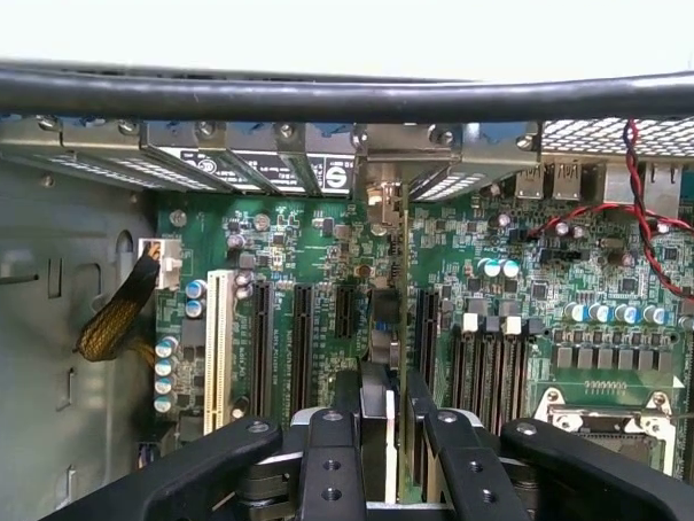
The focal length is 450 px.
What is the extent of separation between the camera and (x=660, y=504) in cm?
7.4

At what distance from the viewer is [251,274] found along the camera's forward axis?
226mm

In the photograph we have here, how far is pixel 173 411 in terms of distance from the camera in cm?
22.5

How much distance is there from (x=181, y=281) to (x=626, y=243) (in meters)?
0.225

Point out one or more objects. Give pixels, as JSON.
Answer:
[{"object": "thin black-and-green gpu card", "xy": [380, 331]}]

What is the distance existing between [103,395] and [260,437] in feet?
0.442

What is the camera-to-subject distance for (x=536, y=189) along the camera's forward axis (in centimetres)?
21.1

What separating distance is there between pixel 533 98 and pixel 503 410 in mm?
189

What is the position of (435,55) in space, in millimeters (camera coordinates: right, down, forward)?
(14, -33, 73)

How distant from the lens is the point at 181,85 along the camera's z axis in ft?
0.248

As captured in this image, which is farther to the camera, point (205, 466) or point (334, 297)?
point (334, 297)

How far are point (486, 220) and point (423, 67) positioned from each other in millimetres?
164

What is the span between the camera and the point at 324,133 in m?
0.112

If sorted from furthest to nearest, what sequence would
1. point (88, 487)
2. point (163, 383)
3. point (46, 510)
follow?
point (163, 383), point (88, 487), point (46, 510)

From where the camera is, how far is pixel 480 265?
0.745 feet

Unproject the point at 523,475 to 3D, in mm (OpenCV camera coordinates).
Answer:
(39, 47, 97)

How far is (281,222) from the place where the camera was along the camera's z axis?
0.227 metres

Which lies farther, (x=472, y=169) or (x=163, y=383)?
(x=163, y=383)
